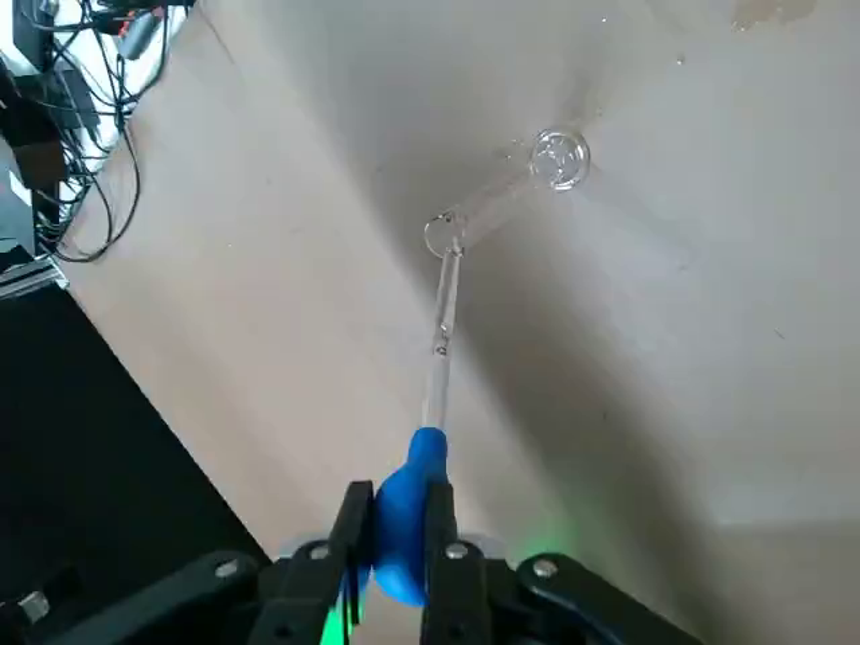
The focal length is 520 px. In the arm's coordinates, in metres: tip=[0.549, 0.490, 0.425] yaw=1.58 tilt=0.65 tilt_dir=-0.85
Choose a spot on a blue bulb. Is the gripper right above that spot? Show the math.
Blue bulb: at (407, 516)
Spot straight below the gripper: (442, 457)
Offset right in the picture: about 0.007 m (measured in the arm's xy plane; from this camera angle, the point appears left of the landing spot)
Offset up in the picture: about 0.009 m (measured in the arm's xy plane; from this camera angle, the point appears below the landing spot)
Picture right, in the arm's axes = (cos(yaw), sin(yaw)) = (cos(1.58), sin(1.58)) = (-0.009, 1.000)
Picture up, in the arm's axes = (-sin(yaw), cos(yaw)) = (-1.000, -0.009)
Move = offset right * picture right + offset up * picture up = 0.007 * (-0.009, 1.000) + 0.009 * (-1.000, -0.009) = (-0.009, 0.007) m
Goal = tip + move = (0.549, 0.490) + (-0.009, 0.007) = (0.540, 0.497) m
Length of the move = sqrt((-0.009)^2 + 0.007^2) = 0.011 m
Lined up (within 0.02 m)? 0.011 < 0.02, so yes
